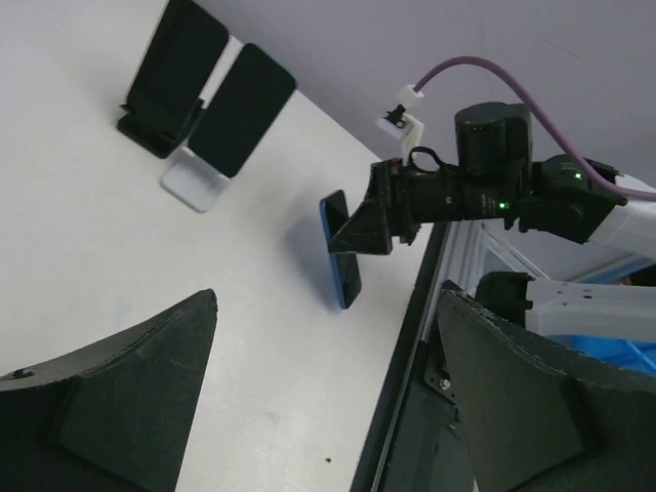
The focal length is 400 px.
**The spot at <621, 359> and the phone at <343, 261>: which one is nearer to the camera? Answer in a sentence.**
Between the spot at <621, 359> and the phone at <343, 261>, the lens is nearest to the phone at <343, 261>.

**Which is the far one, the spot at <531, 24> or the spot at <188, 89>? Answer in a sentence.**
Ranking the spot at <531, 24> and the spot at <188, 89> by depth, the farther comes out as the spot at <531, 24>.

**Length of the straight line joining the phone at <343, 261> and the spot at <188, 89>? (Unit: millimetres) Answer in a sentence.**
The distance separating the phone at <343, 261> and the spot at <188, 89> is roughly 273 millimetres.

